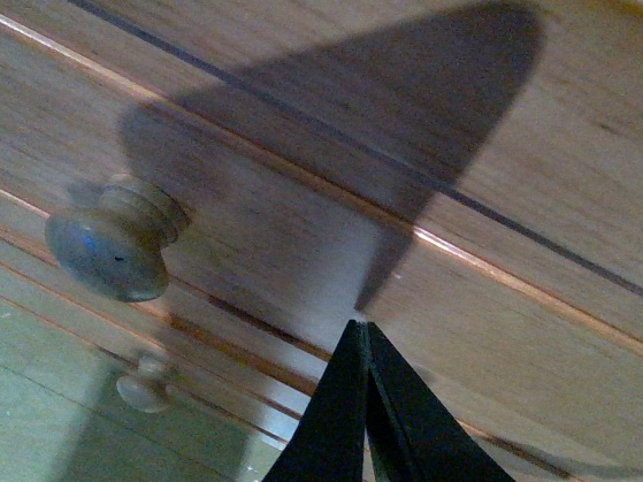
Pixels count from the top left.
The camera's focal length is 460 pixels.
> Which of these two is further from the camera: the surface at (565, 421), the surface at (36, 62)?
the surface at (565, 421)
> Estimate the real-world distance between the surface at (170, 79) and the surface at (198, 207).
roughly 0.027 meters
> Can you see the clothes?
nope
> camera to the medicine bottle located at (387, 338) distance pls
I can't see the medicine bottle here.
